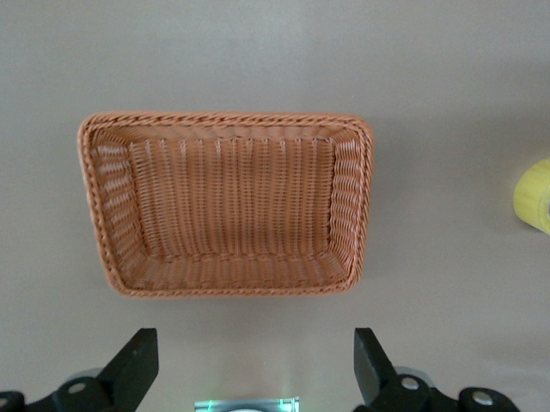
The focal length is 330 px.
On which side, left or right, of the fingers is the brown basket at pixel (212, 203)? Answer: Left.
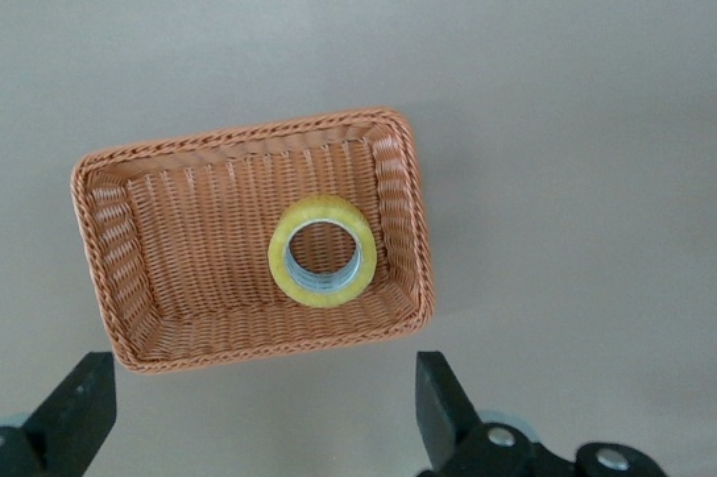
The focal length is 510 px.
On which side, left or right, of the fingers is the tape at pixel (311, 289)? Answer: Right.
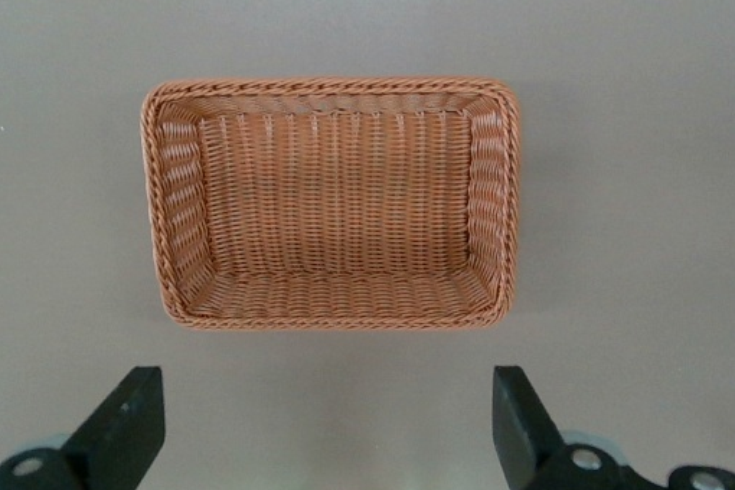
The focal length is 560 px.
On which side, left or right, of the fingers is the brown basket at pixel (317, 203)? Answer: Left.
